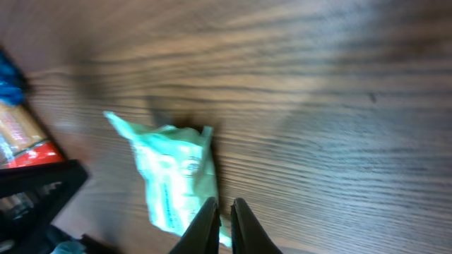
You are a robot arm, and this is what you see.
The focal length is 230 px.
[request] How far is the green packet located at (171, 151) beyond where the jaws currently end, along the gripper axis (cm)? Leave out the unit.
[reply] 5.6
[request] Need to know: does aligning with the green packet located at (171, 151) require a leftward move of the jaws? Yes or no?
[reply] Yes
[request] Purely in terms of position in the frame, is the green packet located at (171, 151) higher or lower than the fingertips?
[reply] Higher
